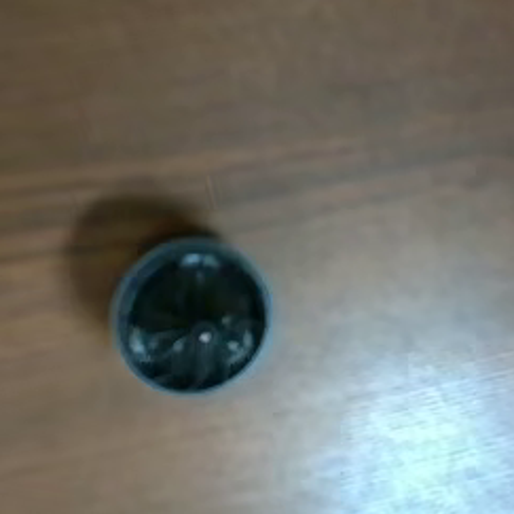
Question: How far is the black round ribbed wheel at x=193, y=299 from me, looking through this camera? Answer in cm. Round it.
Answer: I'd estimate 21 centimeters.

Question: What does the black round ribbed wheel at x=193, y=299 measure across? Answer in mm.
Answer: It measures about 49 millimeters.

